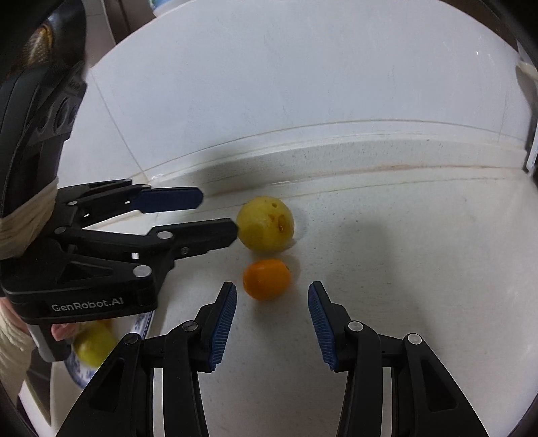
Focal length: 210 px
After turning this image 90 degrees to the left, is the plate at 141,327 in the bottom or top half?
bottom
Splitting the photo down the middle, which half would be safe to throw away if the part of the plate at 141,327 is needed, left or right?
right
